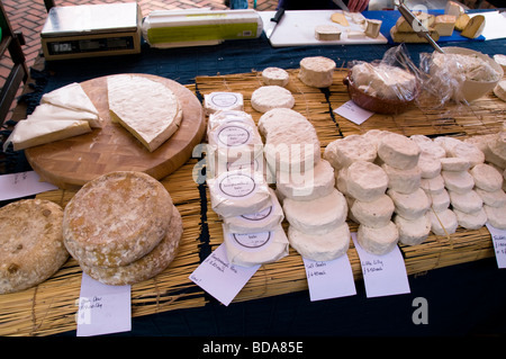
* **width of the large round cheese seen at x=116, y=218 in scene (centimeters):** 18
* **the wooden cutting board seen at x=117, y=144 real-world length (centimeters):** 35
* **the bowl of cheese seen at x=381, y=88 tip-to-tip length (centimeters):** 18
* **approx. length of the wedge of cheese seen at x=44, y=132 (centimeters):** 16
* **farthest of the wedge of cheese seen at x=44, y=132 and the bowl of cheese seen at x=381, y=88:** bowl of cheese
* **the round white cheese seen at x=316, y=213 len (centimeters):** 11
